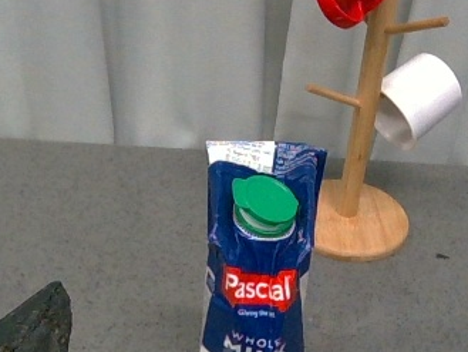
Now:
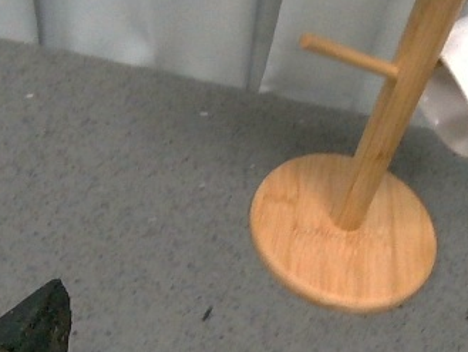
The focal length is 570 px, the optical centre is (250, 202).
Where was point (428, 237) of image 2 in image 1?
[402, 216]
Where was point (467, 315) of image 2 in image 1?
[436, 255]
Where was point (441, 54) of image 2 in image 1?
[382, 90]
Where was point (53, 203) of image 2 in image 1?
[156, 227]
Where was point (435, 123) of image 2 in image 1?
[388, 136]
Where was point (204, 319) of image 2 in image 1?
hidden
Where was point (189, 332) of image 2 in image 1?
hidden
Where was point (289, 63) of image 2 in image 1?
[289, 128]
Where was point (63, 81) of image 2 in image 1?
[139, 162]
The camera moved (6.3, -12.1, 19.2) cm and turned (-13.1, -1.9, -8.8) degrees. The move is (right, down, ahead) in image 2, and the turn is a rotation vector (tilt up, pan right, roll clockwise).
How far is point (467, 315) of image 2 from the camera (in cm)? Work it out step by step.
Match in image 1: (436, 255)
Lens distortion: small
With the camera's turn undone = (436, 255) rotated by (13.1, 1.9, 8.8) degrees = (457, 154)
Parallax in y = 154 − 315 = -161 px
Pixels from centre = 154 − 202 = -48 px
Depth = (focal length × move down − pixels from centre × move ahead) ÷ parallax = (570 × (-12.1) − (-48) × 19.2) ÷ (-161) = (-6897 − (-921.6)) ÷ (-161) = -5975.4 ÷ (-161) = 37.1 cm
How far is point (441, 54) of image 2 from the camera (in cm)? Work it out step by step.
Match in image 1: (382, 90)
Lens distortion: small
With the camera's turn undone = (382, 90) rotated by (13.1, 1.9, 8.8) degrees = (440, -30)
Parallax in y = -30 − 54 = -84 px
Pixels from centre = -30 − 202 = -232 px
Depth = (focal length × move down − pixels from centre × move ahead) ÷ parallax = (570 × (-12.1) − (-232) × 19.2) ÷ (-84) = (-6897 − (-4454.4)) ÷ (-84) = -2442.6 ÷ (-84) = 29.1 cm
